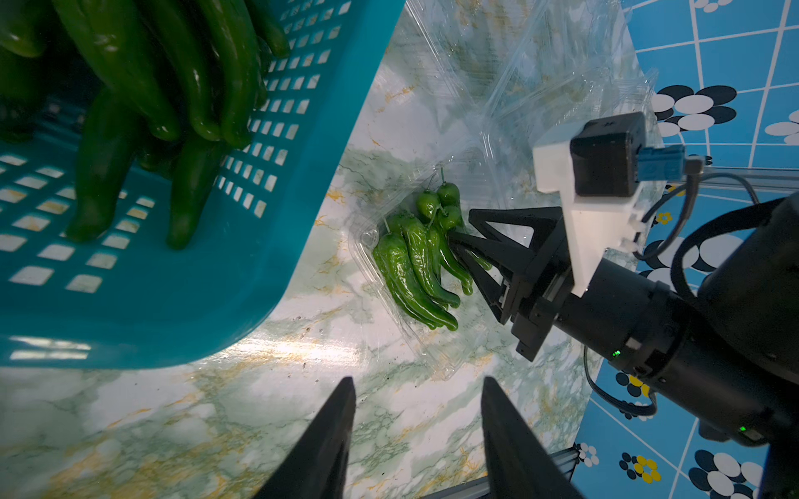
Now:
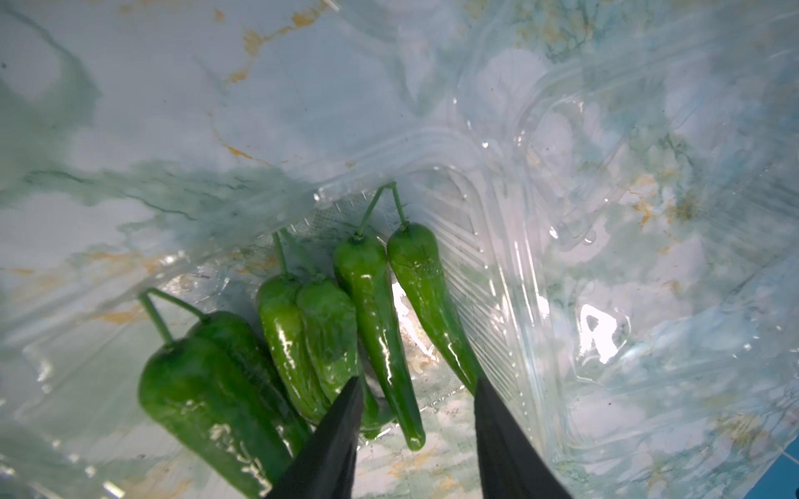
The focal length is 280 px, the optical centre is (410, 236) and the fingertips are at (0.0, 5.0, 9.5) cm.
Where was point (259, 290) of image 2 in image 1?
[386, 218]
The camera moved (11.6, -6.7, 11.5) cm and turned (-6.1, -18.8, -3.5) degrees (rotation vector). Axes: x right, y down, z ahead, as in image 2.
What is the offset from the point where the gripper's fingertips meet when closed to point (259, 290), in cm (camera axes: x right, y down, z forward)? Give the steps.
In image 1: (386, 218)
Lens distortion: small
Without the rotation = (386, 218) rotated by (6.1, 18.8, 3.5) degrees = (482, 188)
Disparity in x = 482 − 259 = 223 px
Pixels from centre = 482 − 410 = 72 px
Depth = (focal length × move right − pixels from centre × move ahead) ÷ disparity = (280 × 11.6 − 72 × 11.5) ÷ 223 = (3248 − 828) ÷ 223 = 2420 ÷ 223 = 10.9 cm
Right of the camera = (x − centre x) × depth ÷ focal length = (259 − 410) × 10.9 ÷ 280 = -5.9 cm
Down from the camera = (y − centre y) × depth ÷ focal length = (290 − 236) × 10.9 ÷ 280 = 2.1 cm
Offset = (right, down, depth) − fingertips = (-5.9, 2.1, 10.9) − (0.0, 5.0, 9.5) = (-5.9, -2.9, 1.4) cm
Would closing now pinch that exact spot? no
